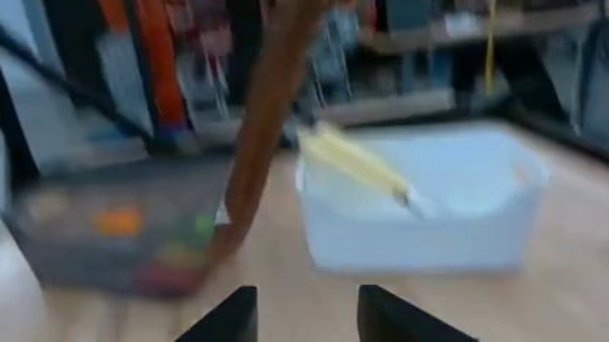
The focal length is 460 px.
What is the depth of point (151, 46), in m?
2.311
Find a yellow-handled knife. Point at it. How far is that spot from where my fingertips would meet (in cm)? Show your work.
Where the fingertips would meet: at (306, 302), depth ≈ 10.9 cm
Yellow-handled knife: at (357, 165), depth ≈ 44.4 cm
Ahead = object depth - fingertip depth = 44.4 - 10.9 = 33.5 cm
Right of the fingertips ≈ 8.1 cm
Down from the fingertips ≈ -7.5 cm
Straight-line distance = √(ahead² + right² + down²) = √(33.5² + 8.1² + (-7.5)²) = 35.3 cm
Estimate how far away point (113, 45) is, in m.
2.454
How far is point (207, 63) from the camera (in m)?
2.226
